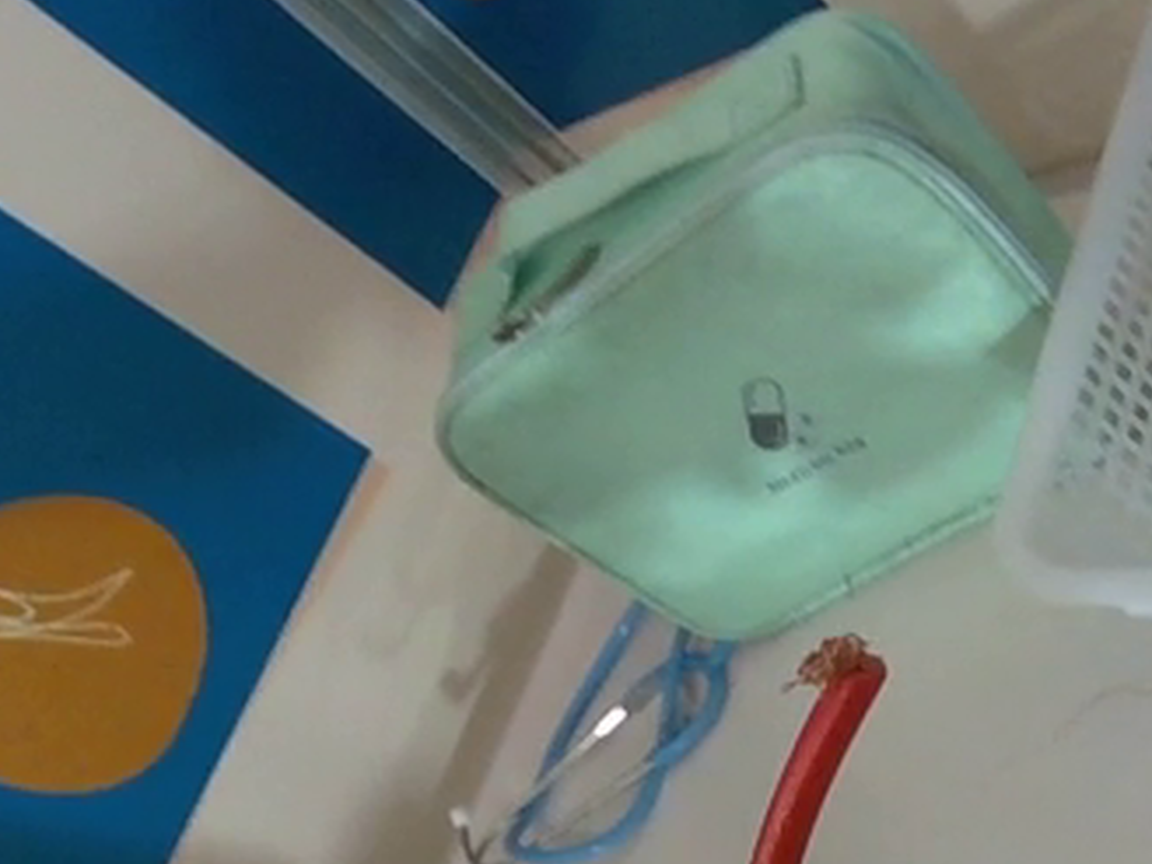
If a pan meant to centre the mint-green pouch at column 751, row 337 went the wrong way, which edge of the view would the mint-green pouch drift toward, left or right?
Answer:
right
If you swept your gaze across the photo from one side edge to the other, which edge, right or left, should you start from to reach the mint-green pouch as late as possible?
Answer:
left
